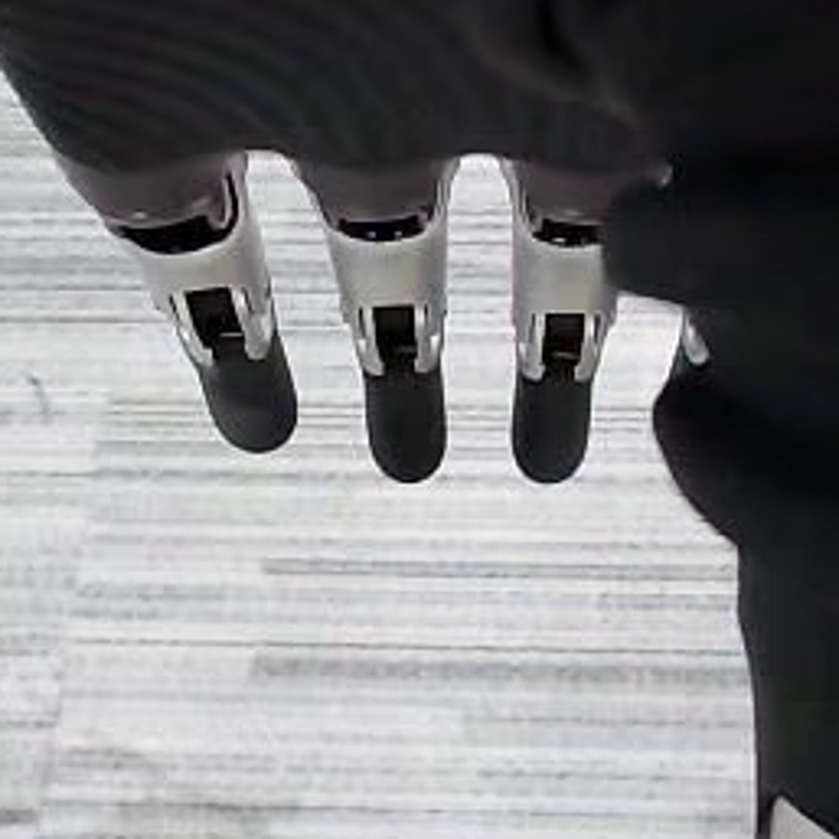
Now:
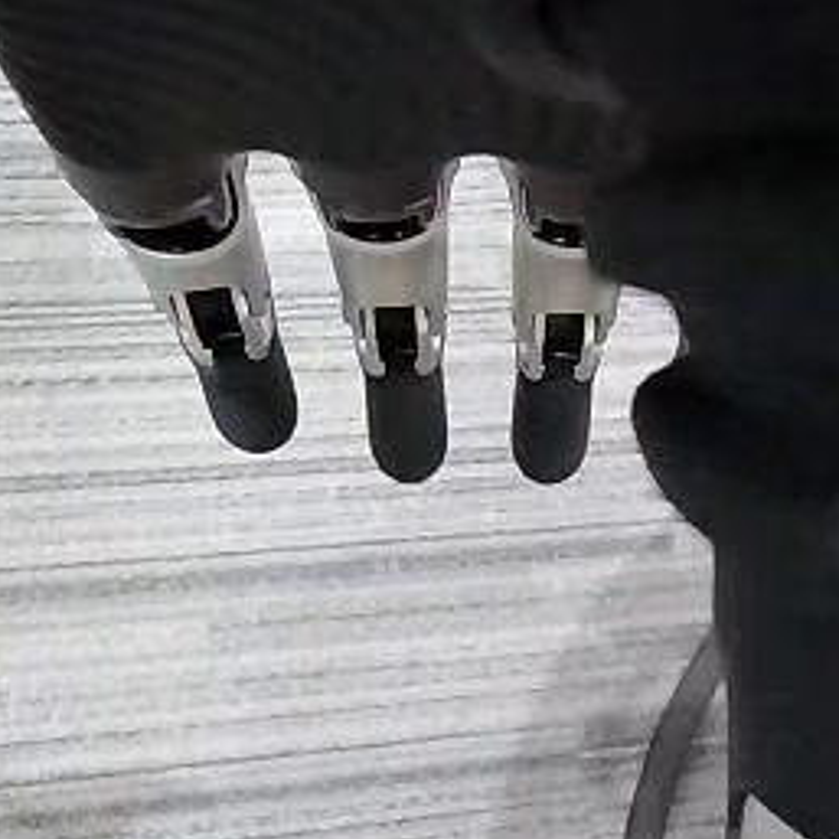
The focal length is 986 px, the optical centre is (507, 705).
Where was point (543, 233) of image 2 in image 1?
on the gripper
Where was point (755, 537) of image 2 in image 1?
on the gripper
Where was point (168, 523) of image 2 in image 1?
[437, 614]
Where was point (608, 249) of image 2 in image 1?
on the gripper
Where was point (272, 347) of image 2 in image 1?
on the gripper
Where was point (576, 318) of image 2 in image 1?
on the gripper
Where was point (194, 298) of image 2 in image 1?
on the gripper
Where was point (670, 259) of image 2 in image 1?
on the gripper
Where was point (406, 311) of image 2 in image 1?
on the gripper
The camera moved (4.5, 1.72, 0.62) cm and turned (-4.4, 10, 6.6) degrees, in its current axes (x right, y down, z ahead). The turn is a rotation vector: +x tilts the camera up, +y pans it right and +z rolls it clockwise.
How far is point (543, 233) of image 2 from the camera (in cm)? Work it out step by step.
In image 1: it moves with the camera, so can't triangulate
Depth by eye ≈ 14.0 cm
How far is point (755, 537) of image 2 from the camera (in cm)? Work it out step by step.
In image 1: it moves with the camera, so can't triangulate
Depth by eye ≈ 6.3 cm
